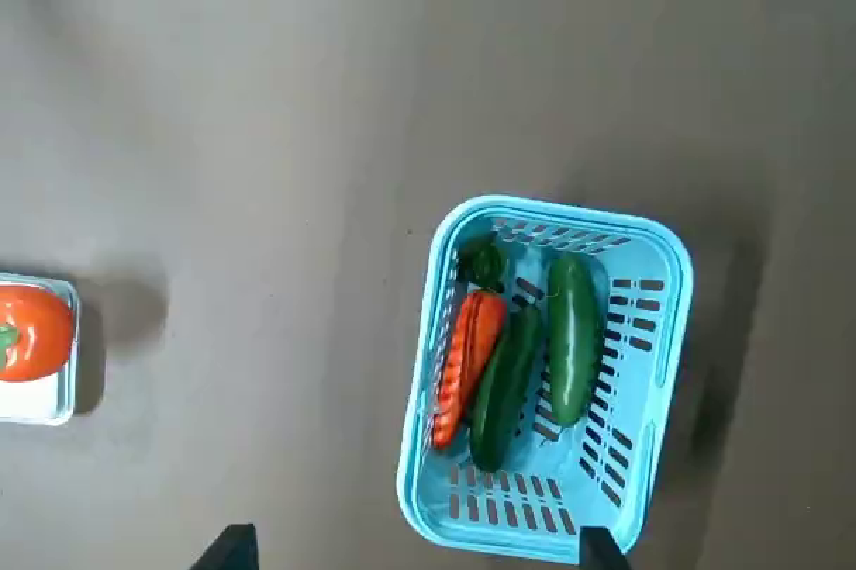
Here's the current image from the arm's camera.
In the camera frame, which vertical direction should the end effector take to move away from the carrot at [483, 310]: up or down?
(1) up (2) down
(2) down
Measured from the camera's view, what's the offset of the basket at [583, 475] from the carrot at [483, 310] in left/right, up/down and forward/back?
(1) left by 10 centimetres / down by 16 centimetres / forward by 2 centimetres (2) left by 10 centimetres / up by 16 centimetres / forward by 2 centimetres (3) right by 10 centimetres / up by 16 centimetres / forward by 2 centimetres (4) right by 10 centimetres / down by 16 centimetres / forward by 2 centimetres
(4) right by 10 centimetres / down by 16 centimetres / forward by 2 centimetres
